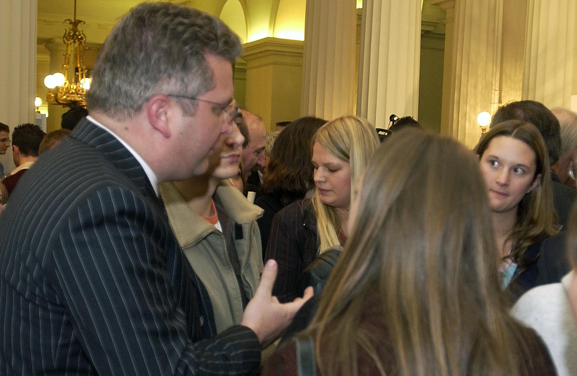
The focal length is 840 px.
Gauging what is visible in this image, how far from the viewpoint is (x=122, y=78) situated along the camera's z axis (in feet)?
5.52

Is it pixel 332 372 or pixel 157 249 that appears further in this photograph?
pixel 157 249

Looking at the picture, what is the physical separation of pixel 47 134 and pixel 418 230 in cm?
541

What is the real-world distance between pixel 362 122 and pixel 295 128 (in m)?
0.93

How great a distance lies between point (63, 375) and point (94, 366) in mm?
109

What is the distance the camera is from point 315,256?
3.23 metres

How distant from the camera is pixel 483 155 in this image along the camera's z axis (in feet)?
9.39

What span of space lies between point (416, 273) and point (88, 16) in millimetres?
23797

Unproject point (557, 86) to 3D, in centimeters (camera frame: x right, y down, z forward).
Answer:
(302, -113, 941)

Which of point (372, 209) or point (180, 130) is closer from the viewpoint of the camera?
point (372, 209)

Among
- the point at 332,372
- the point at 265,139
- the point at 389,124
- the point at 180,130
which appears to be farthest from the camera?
the point at 389,124

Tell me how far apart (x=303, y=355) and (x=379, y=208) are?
26 cm

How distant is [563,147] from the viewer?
13.5 feet

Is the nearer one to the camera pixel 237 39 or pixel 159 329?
pixel 159 329

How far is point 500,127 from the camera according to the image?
2.88 meters

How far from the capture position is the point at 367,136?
310 cm

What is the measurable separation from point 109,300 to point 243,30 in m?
18.3

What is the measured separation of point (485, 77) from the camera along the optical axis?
1081cm

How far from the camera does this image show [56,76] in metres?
16.8

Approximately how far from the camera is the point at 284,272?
3242mm

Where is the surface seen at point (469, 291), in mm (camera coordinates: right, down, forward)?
(281, 160, 1287)

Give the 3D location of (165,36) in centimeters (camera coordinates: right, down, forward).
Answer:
(-24, -29, 167)

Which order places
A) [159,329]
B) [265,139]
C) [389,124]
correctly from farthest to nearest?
1. [389,124]
2. [265,139]
3. [159,329]
